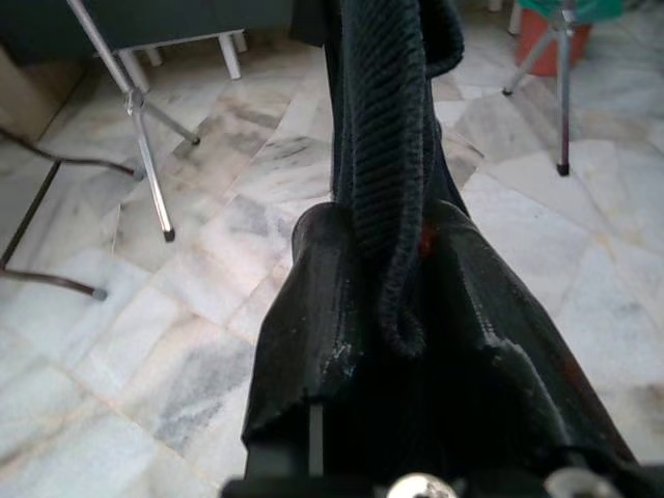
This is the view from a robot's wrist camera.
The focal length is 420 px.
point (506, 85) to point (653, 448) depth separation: 25 inches
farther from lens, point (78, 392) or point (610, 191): point (610, 191)
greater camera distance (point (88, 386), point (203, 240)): point (203, 240)
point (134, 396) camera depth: 33 inches
